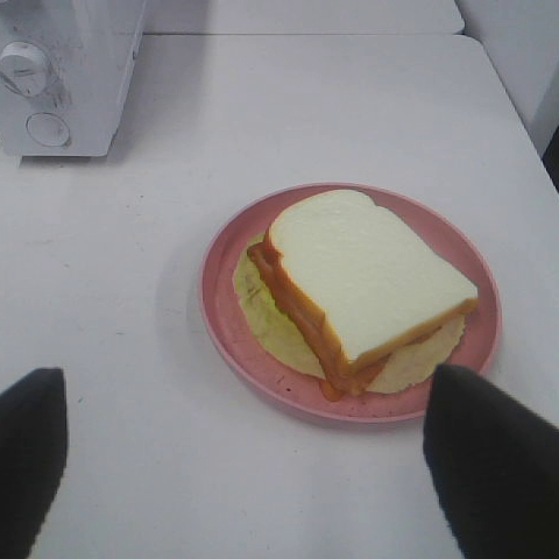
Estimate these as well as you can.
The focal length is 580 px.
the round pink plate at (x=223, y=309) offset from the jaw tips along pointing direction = 0.278 m.
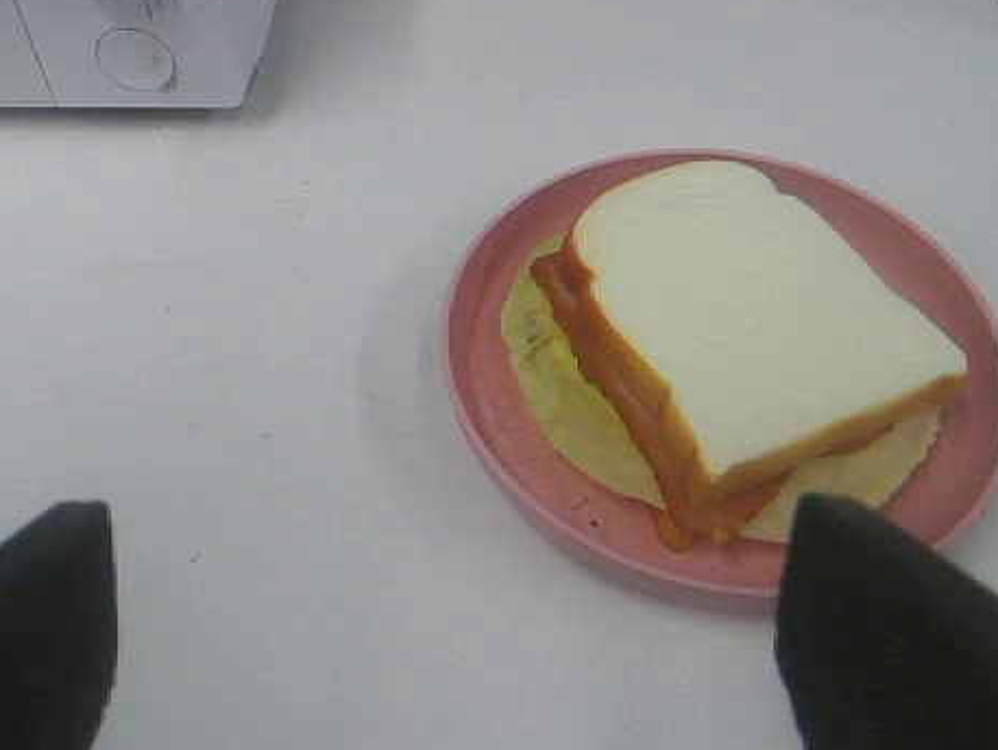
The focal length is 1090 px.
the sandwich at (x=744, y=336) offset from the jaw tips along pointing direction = 0.251 m.
